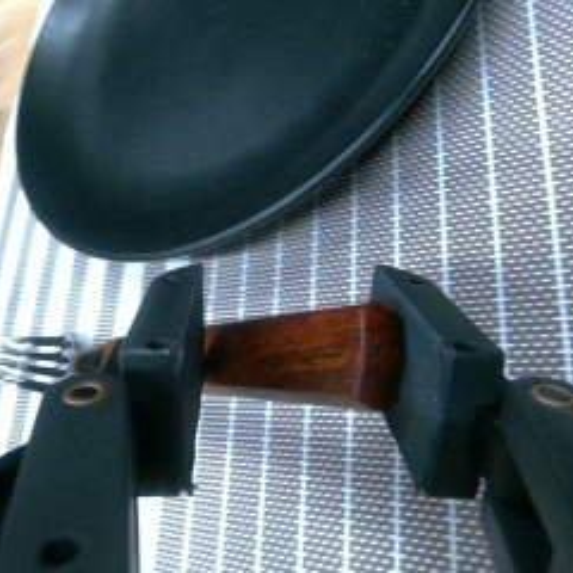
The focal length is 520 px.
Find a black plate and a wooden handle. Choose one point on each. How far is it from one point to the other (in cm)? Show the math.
Black plate: at (204, 103), depth ≈ 19.9 cm
Wooden handle: at (318, 356), depth ≈ 9.0 cm
Difference across the image ≈ 8.6 cm
Depth difference = 19.9 - 9.0 = 10.9 cm
Distance = √(difference across the image² + depth difference²) = √(8.6² + 10.9²) = 13.9 cm
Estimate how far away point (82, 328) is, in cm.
21.3
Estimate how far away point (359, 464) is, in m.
0.134
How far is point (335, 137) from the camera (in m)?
0.143
